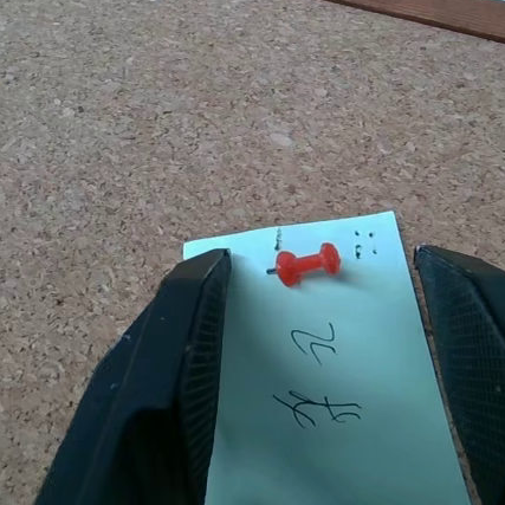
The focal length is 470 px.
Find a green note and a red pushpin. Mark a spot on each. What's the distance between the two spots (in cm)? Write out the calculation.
Green note: pixel (324, 400), depth ≈ 9.2 cm
Red pushpin: pixel (306, 265), depth ≈ 10.6 cm
Gap in the image plane ≈ 2.6 cm
Depth gap = 10.6 - 9.2 = 1.4 cm
Distance = √(gap in the image plane² + depth gap²) = √(2.6² + 1.4²) = 3.0 cm
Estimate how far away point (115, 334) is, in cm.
10.3
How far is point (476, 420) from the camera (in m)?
0.079
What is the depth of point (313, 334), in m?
0.099
